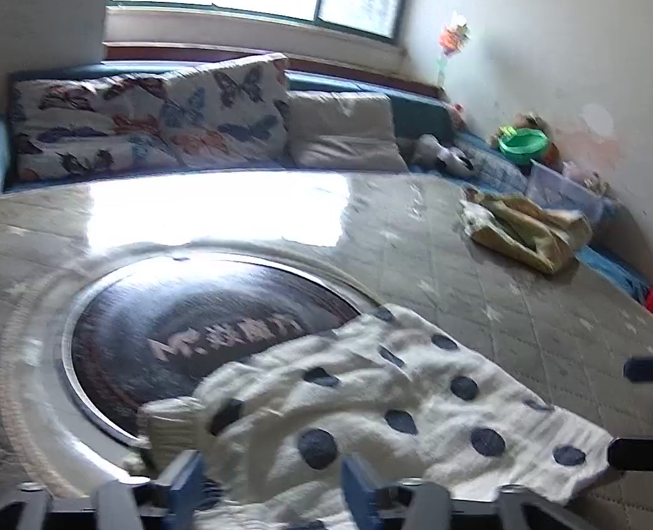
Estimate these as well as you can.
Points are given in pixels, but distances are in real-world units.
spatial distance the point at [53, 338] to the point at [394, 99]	2.357 metres.
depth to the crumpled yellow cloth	0.639 metres.
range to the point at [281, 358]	0.245 metres.
